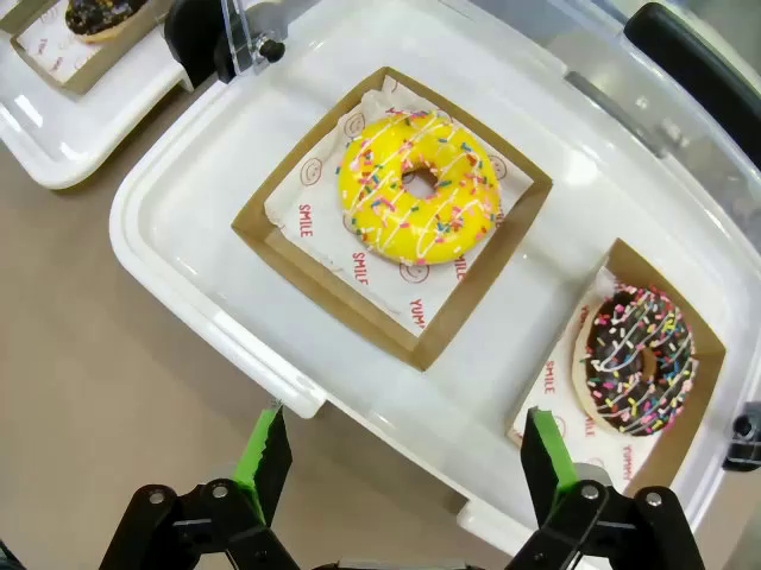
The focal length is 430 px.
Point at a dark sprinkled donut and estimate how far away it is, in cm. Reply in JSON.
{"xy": [88, 17], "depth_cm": 23.9}
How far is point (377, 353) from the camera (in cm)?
24.2
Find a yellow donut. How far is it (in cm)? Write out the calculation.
Position in the image: (413, 230)
Opposite edges: (362, 134), (473, 244)
Apparent size = sqrt((473 - 362)**2 + (244 - 134)**2) = 156 px
True size ~ 8.9 cm
Distance = focal length * true size / apparent size = 430 * 8.9 / 156 = 24.5 cm
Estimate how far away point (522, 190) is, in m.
0.256
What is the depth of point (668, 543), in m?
0.066
